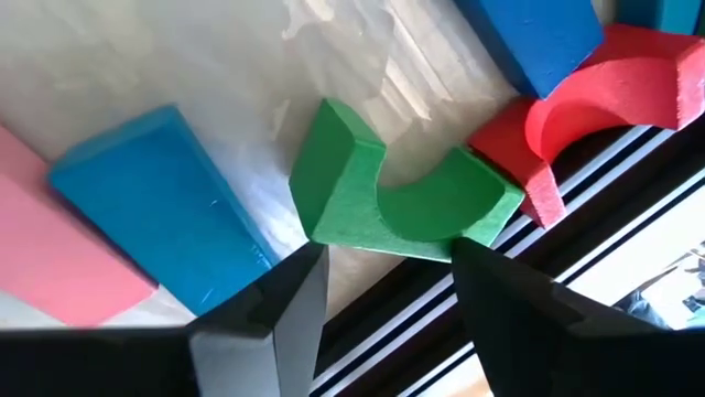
The green arch block @ column 402, row 193: nearer than 5.7cm to the end effector's fingertips?
(A) No (B) Yes
(B)
